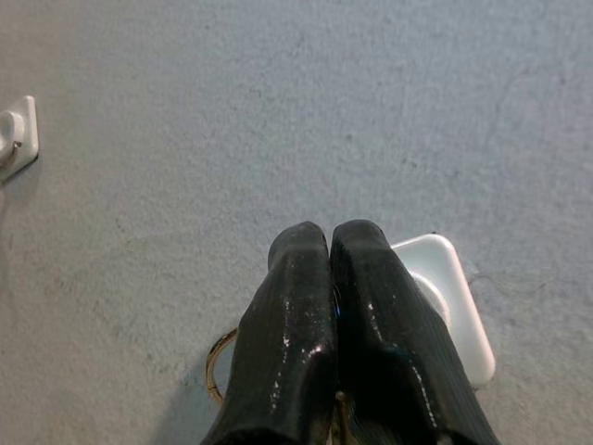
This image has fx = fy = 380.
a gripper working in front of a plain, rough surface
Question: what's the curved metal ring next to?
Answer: it's next to the left finger of the gripper.

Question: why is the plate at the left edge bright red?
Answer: it's not red, it's white

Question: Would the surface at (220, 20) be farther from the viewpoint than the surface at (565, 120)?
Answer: yes

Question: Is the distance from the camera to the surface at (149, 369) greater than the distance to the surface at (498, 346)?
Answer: yes

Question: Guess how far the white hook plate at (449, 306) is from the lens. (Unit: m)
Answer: 0.105 meters

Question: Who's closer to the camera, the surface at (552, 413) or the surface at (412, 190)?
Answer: the surface at (552, 413)

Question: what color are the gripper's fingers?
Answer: black

